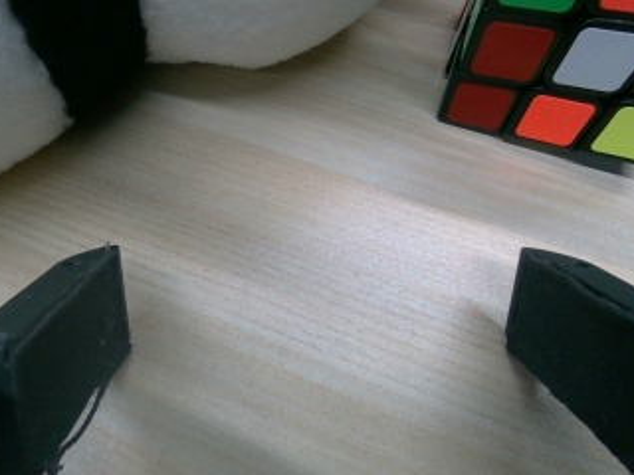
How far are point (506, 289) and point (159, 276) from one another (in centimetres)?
8.5

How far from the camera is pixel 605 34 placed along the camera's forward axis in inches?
3.81

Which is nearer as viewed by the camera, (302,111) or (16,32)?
(16,32)

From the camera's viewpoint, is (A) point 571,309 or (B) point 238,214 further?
(B) point 238,214

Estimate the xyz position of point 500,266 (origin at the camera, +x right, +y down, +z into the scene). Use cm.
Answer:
(4.5, 0.7, 11.2)

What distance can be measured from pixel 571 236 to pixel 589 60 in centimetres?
4.3

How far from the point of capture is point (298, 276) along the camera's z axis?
4.18 inches

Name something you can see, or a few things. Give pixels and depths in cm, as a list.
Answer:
- cube (583, 70): 10.5 cm

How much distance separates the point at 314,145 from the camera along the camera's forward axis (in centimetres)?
12.6

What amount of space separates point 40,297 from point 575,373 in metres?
0.09

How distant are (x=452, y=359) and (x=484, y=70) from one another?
71 millimetres

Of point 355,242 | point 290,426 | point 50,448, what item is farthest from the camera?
point 355,242

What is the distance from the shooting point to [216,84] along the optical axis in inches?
5.30

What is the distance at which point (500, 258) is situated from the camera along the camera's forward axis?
0.11m

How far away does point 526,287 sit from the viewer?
8.5 cm

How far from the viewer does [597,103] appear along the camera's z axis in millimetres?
111

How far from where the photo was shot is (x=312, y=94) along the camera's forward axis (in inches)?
5.33

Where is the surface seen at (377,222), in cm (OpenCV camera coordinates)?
(1.5, -0.4, 11.5)
